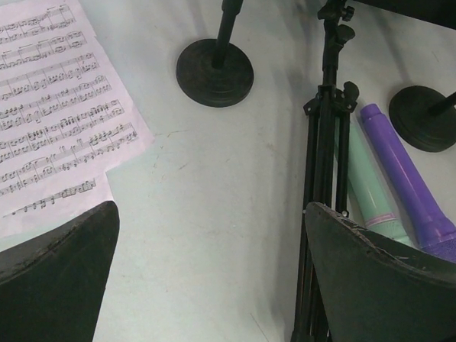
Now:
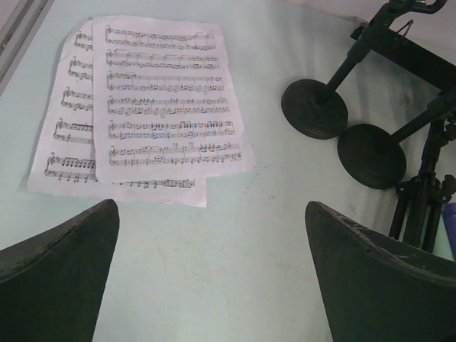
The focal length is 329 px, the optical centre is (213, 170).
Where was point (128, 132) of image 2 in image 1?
[4, 153]
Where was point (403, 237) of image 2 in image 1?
[323, 160]
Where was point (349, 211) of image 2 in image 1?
[268, 151]
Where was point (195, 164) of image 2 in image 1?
[90, 161]
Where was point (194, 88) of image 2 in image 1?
[64, 76]
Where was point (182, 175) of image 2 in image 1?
[79, 179]
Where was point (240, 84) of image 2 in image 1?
[115, 53]
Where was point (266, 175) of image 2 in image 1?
[171, 145]
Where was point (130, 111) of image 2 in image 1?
out of view
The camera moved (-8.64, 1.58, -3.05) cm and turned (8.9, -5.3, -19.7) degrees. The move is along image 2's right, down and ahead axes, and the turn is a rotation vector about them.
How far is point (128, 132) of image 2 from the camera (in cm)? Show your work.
In image 1: (4, 153)
Lens distortion: small
Without the rotation = (4, 153) rotated by (-8.9, 5.3, 19.7) degrees = (54, 142)
Parallax in x = 54 − 128 = -74 px
Pixels from centre = 54 − 213 = -159 px
Depth = (focal length × move right − pixels from centre × move ahead) / parallax = (329 × (-8.64) − (-159) × (-3.05)) / (-74) = (-2842.56 − 484.95) / (-74) = -3327.51 / (-74) = 45.0 cm
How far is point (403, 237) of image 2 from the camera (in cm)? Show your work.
In image 1: (323, 160)
Lens distortion: small
Without the rotation = (323, 160) rotated by (-8.9, 5.3, 19.7) degrees = (347, 256)
Parallax in x = 347 − 403 = -56 px
Pixels from centre = 347 − 213 = 134 px
Depth = (focal length × move right − pixels from centre × move ahead) / parallax = (329 × (-8.64) − 134 × (-3.05)) / (-56) = (-2842.56 − (-408.7)) / (-56) = -2433.86 / (-56) = 43.5 cm
